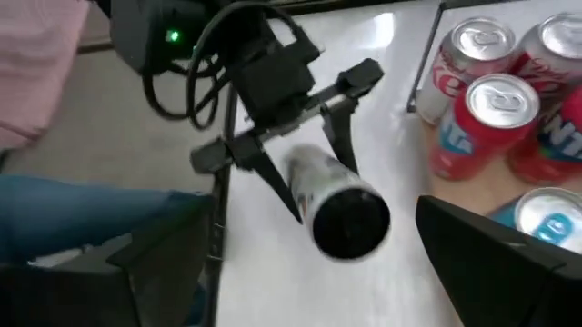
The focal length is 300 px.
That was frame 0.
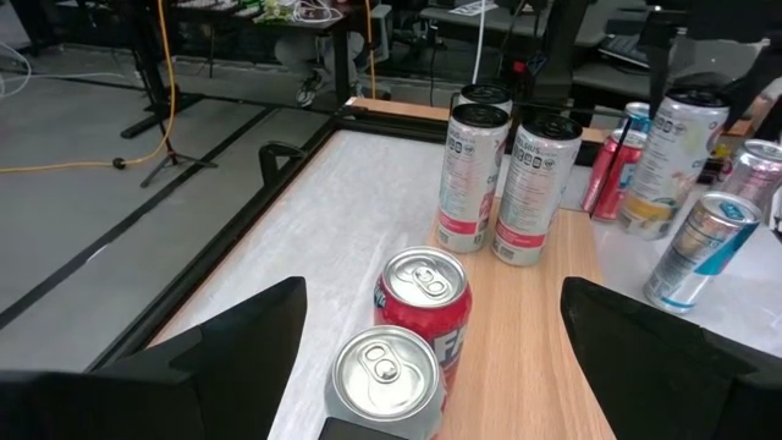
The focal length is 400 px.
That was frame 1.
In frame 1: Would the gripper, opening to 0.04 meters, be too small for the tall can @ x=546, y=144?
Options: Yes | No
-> Yes
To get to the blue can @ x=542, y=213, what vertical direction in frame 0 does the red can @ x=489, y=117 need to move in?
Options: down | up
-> down
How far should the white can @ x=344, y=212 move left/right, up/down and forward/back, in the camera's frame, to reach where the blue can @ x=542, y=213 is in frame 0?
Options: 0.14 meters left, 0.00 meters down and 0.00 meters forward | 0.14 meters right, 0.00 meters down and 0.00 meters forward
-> 0.14 meters right, 0.00 meters down and 0.00 meters forward
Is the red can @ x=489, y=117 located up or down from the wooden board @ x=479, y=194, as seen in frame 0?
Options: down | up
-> up
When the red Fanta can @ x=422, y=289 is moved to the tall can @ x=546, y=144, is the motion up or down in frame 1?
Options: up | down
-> up
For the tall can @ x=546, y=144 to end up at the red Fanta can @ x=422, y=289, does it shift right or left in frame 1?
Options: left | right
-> left
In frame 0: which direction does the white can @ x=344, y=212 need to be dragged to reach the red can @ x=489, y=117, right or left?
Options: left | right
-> right
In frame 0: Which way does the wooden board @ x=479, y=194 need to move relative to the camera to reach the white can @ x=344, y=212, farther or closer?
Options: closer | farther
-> closer
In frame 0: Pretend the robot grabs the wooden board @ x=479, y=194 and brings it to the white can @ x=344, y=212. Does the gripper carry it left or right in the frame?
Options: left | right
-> left
